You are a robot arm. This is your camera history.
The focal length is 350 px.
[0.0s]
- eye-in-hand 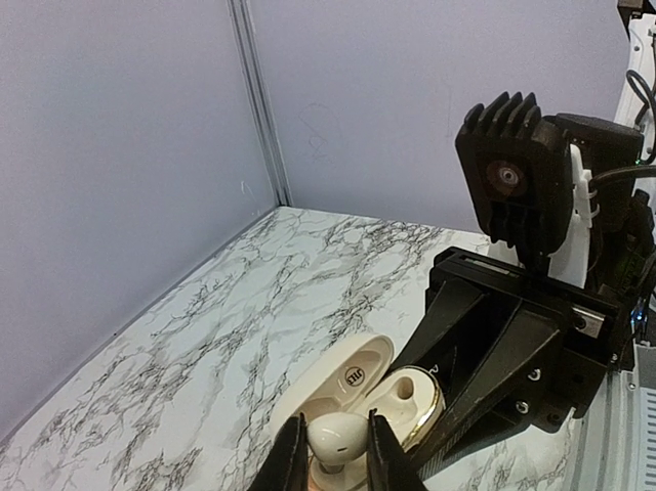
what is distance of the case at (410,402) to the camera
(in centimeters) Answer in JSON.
{"value_cm": 10.5}
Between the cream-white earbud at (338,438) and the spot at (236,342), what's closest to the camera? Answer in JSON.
{"value": "cream-white earbud at (338,438)"}
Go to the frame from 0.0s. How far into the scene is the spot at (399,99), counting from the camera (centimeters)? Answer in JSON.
{"value_cm": 62.5}
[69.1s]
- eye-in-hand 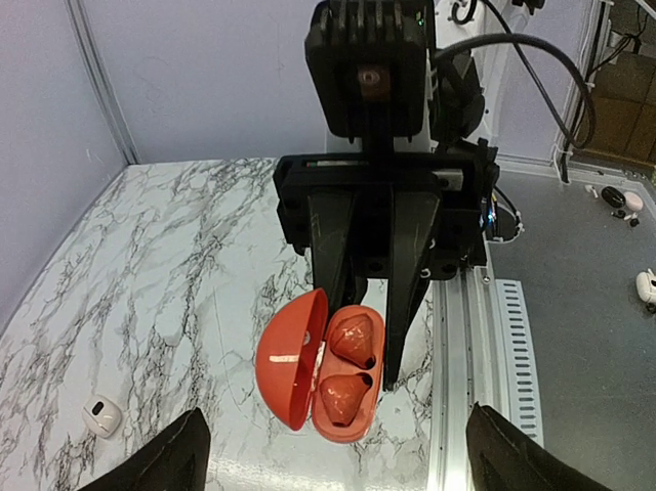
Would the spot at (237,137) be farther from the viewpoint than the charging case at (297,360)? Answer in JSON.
{"value": true}
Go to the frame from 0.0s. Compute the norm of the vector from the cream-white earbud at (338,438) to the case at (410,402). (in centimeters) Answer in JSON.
{"value_cm": 3.1}
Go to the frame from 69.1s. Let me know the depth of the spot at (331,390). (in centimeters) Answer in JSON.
{"value_cm": 10.1}
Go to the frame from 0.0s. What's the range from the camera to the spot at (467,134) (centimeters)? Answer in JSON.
{"value_cm": 9.9}
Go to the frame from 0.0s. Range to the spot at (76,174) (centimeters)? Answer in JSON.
{"value_cm": 47.3}
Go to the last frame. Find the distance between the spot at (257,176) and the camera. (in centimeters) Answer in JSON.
{"value_cm": 63.9}
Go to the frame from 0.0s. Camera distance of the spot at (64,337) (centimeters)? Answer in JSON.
{"value_cm": 48.7}
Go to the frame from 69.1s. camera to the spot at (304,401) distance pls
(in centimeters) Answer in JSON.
{"value_cm": 10.0}
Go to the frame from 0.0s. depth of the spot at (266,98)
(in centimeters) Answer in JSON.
{"value_cm": 78.2}
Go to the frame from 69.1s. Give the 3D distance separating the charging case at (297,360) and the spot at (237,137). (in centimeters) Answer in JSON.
{"value_cm": 71.7}
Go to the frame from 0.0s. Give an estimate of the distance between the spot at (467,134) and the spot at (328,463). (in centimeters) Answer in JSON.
{"value_cm": 10.7}
